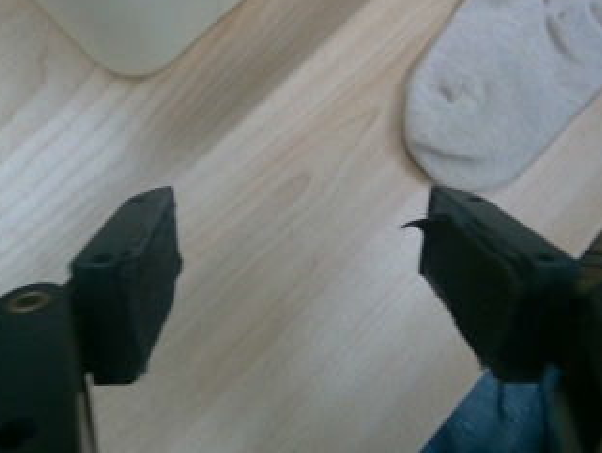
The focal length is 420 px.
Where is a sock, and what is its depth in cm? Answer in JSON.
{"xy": [520, 62], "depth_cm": 22.1}
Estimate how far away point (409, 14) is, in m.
0.219
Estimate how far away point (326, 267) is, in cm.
19.7
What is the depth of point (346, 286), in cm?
19.6
